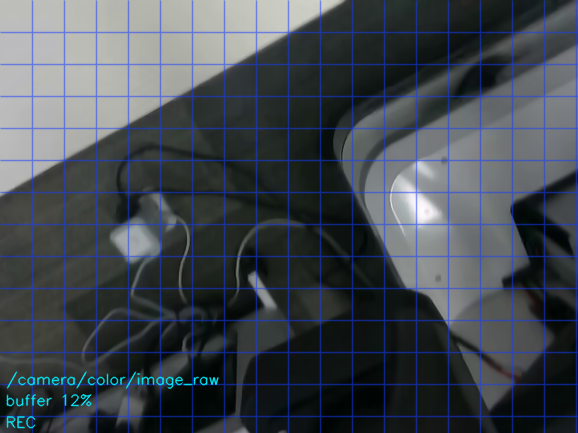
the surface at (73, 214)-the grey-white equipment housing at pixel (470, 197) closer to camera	the grey-white equipment housing at pixel (470, 197)
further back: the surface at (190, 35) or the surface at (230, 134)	the surface at (230, 134)
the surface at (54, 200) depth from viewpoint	1.145 m
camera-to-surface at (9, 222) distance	1.167 m
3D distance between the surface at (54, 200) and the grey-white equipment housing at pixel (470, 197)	0.952 m
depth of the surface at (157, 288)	1.178 m
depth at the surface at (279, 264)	1.173 m
